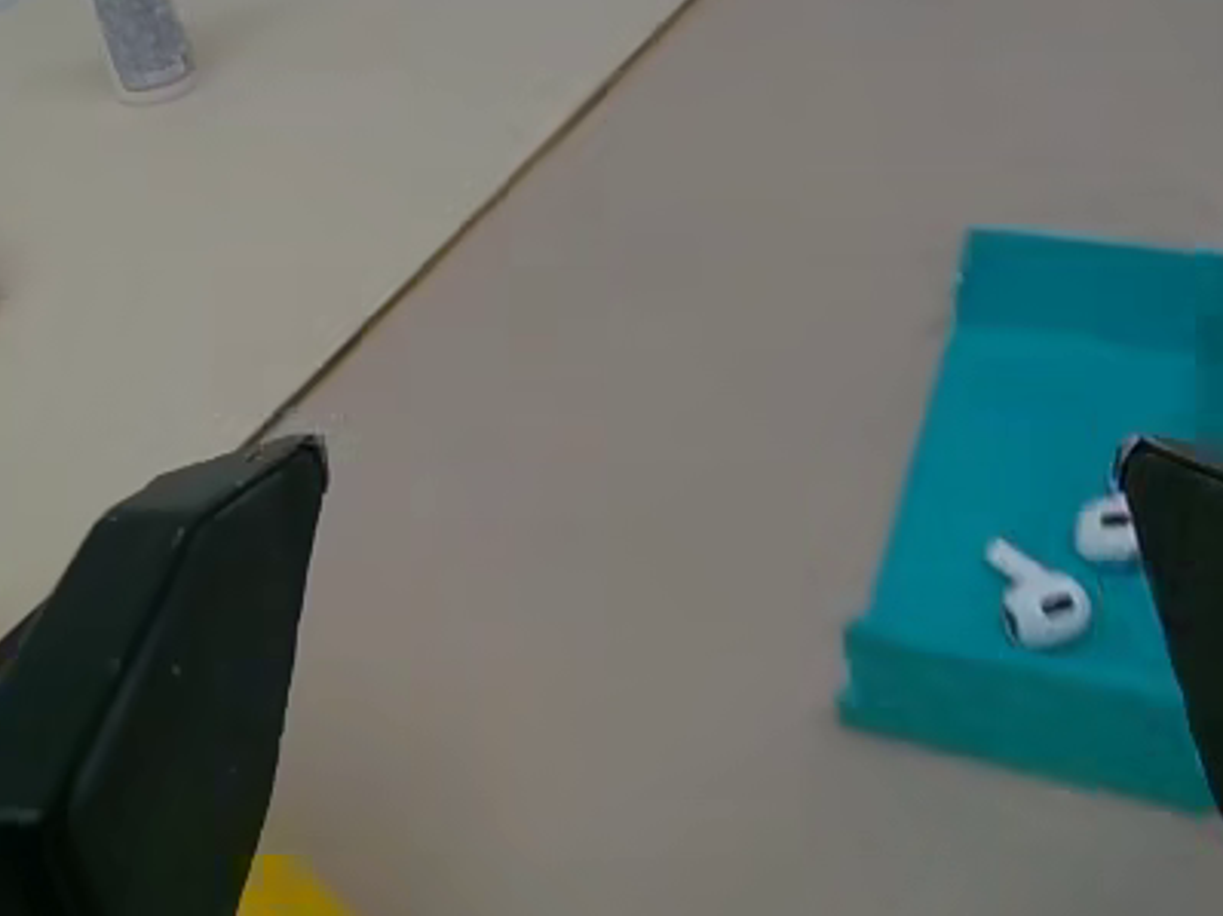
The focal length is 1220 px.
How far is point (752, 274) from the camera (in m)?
0.380
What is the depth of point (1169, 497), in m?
0.095
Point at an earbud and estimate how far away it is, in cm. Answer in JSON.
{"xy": [1046, 605], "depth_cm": 25.9}
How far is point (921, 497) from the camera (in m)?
0.295
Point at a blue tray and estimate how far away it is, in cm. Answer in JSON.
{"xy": [1086, 344], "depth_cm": 33.2}
